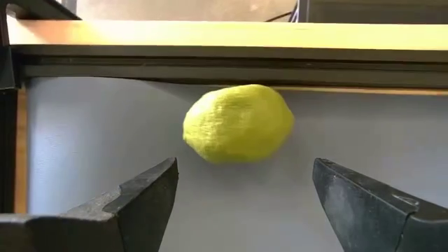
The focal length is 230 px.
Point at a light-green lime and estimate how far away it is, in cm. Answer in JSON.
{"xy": [239, 122], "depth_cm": 11.1}
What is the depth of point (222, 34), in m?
0.144
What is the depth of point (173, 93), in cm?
15.7
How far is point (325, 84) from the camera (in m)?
0.147
